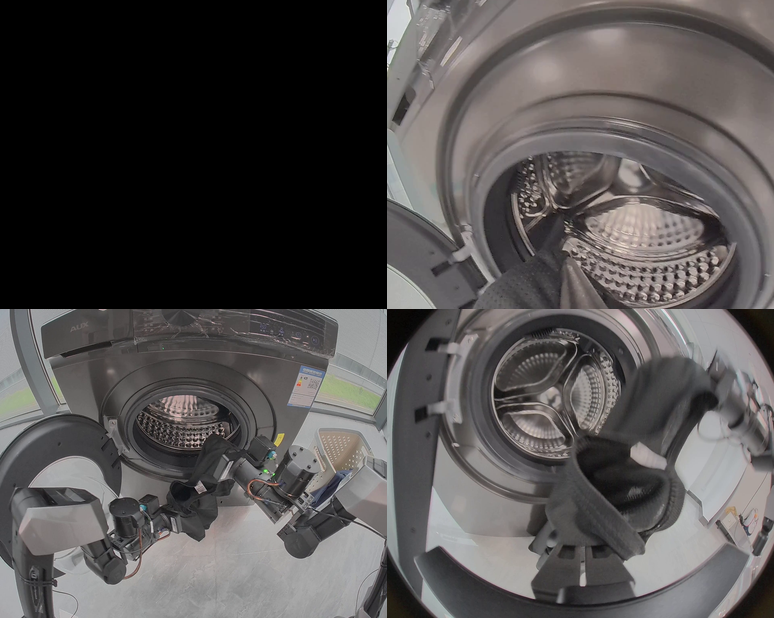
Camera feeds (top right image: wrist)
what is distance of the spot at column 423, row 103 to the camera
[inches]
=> approximately 7.6 inches
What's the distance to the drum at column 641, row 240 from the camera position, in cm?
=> approximately 47.0 centimetres
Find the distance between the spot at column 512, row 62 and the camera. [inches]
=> approximately 5.5 inches
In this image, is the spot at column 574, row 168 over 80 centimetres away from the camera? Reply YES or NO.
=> NO
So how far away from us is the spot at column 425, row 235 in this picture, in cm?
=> approximately 21.6 centimetres
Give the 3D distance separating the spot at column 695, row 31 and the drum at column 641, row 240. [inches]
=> approximately 18.9 inches
